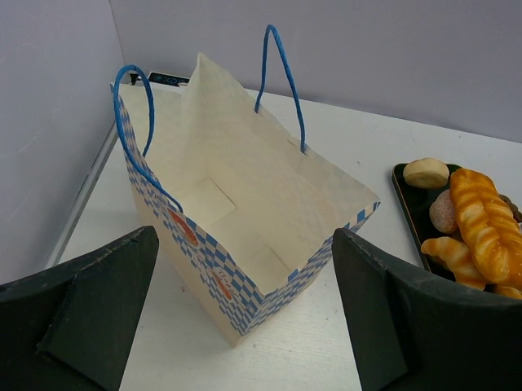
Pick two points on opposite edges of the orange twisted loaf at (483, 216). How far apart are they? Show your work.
True size ≈ 22.3 cm
Edges: (462, 168), (516, 288)
Apparent size = √((516 - 462)² + (288 - 168)²) = 132 px
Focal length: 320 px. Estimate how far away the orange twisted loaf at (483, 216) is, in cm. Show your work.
Depth = focal length × true size / apparent size = 320 × 22.3 / 132 = 54.1 cm
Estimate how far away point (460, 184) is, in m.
0.57
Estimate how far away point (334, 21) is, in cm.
62.4
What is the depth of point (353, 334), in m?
0.12
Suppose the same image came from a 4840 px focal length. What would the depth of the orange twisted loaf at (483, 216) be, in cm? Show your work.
Depth = focal length × true size / apparent size = 4840 × 22.3 / 132 = 817.7 cm
